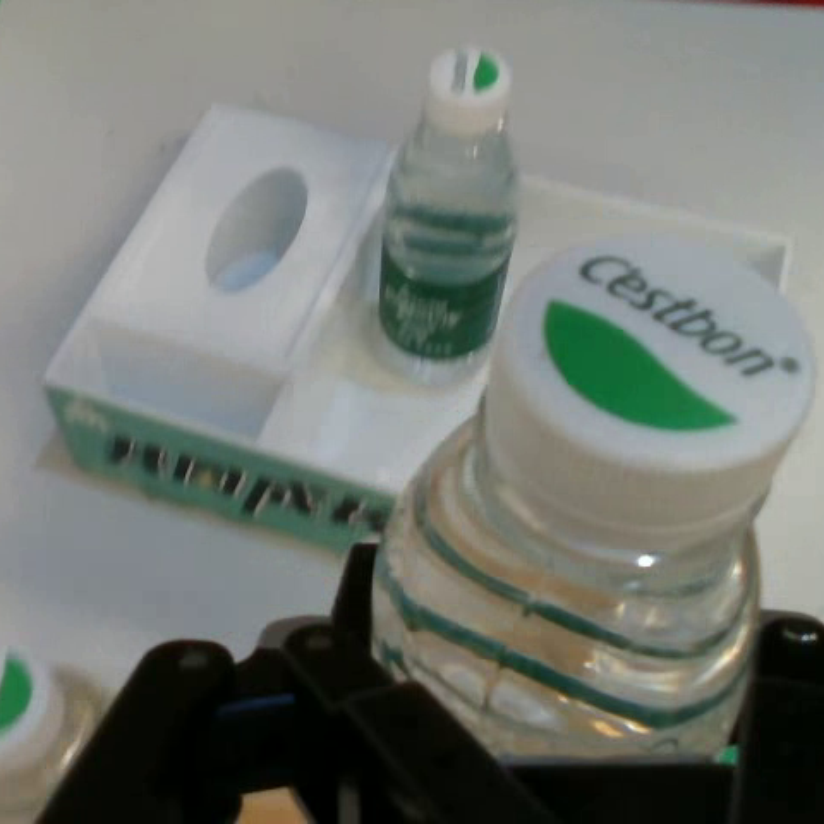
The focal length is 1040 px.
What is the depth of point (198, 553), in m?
0.494
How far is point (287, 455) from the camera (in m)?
0.426
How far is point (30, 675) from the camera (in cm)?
26.4
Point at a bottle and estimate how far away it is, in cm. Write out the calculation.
Pixel: (448, 230)
Endpoints: (384, 210), (514, 221)
Span in pixels = sqrt((514 - 384)**2 + (221 - 210)**2) = 130 px
True span ~ 5.6 cm
Distance from the camera = focal length * true span / span in pixels = 1040 * 5.6 / 130 = 44.8 cm
